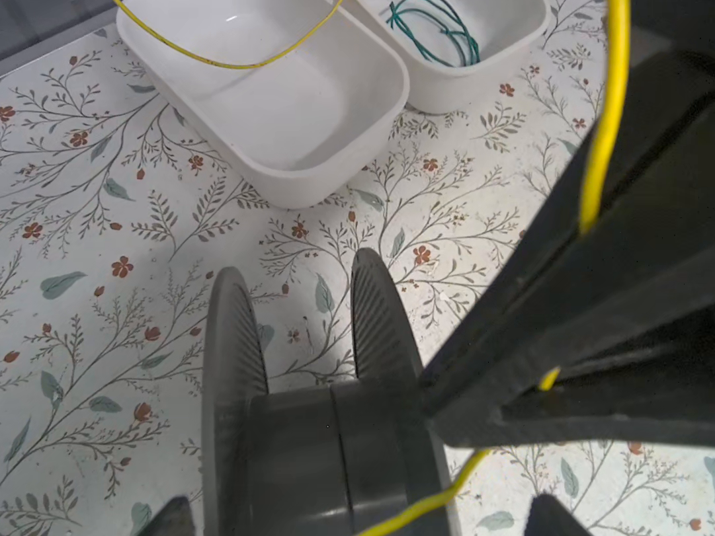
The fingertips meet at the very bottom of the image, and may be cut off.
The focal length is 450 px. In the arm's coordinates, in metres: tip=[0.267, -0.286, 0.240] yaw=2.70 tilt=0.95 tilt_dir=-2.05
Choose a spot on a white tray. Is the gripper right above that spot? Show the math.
White tray: at (295, 119)
Spot straight below the gripper: (345, 521)
Gap right in the picture ≈ -0.046 m
Gap up in the picture ≈ 0.315 m
Picture right, in the arm's axes = (cos(yaw), sin(yaw)) = (cos(2.70), sin(2.70)) = (-0.904, 0.427)
Picture up, in the arm's axes = (-sin(yaw), cos(yaw)) = (-0.427, -0.904)
Move = gap right · picture right + gap up · picture up = -0.046 · (-0.904, 0.427) + 0.315 · (-0.427, -0.904) = (-0.093, -0.304) m
New position = tip + move = (0.267, -0.286) + (-0.093, -0.304) = (0.174, -0.590) m
Distance to move = √((-0.093)² + (-0.304)²) = 0.318 m
Lined up (within 0.02 m)? 0.318 ≥ 0.02, so no
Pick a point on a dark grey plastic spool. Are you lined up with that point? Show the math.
Dark grey plastic spool: at (321, 460)
Spot straight below the gripper: (345, 521)
Gap right in the picture ≈ -0.009 m
Gap up in the picture ≈ 0.018 m
Picture right, in the arm's axes = (cos(yaw), sin(yaw)) = (cos(2.70), sin(2.70)) = (-0.904, 0.427)
Picture up, in the arm's axes = (-sin(yaw), cos(yaw)) = (-0.427, -0.904)
Move = gap right · picture right + gap up · picture up = -0.009 · (-0.904, 0.427) + 0.018 · (-0.427, -0.904) = (0.000, -0.020) m
New position = tip + move = (0.267, -0.286) + (0.000, -0.020) = (0.267, -0.306) m
Distance to move = √(0.000² + (-0.020)²) = 0.02000 m
Lined up (within 0.02 m)? 0.02000 ≥ 0.02, so no
